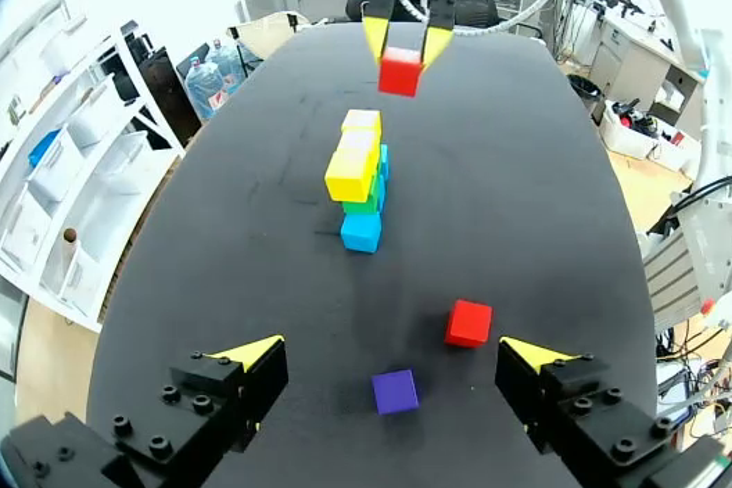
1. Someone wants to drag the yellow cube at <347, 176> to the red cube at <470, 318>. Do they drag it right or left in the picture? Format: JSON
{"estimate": "right"}
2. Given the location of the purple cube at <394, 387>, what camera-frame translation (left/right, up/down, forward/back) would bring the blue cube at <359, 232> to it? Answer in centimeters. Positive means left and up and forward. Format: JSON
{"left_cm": -3.1, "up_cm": -11.4, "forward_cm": -7.1}
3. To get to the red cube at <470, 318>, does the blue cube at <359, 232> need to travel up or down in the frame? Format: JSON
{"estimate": "down"}
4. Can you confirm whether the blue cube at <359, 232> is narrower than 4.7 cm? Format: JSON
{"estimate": true}
